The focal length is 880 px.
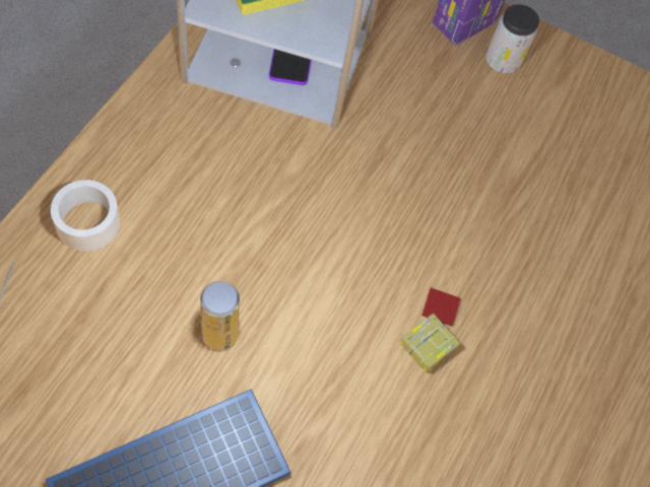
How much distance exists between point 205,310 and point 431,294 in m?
0.37

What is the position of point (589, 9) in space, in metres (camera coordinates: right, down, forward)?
(0.815, -0.722, 2.765)

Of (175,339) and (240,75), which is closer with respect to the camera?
(175,339)

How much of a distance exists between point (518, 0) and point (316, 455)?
76.66 inches

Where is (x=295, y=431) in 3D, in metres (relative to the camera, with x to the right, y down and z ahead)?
(-0.042, 0.264, 1.237)

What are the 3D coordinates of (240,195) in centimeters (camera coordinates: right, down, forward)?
(-13.5, -7.7, 140.4)

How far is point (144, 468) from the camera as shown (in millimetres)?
1174

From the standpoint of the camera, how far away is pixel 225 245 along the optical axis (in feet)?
4.46

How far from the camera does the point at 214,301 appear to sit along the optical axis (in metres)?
1.17

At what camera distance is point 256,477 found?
46.75 inches

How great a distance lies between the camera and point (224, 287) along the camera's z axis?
1181 mm

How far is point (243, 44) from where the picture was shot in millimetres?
1535

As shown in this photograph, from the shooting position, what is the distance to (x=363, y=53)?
1.56 m

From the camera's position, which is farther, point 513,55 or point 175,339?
point 513,55

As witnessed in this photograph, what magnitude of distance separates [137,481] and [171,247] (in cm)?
36.2

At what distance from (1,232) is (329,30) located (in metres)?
0.59

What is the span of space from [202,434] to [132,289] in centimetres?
25.1

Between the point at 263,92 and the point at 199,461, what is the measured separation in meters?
0.63

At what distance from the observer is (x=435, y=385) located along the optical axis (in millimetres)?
1292

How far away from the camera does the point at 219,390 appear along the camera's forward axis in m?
1.25
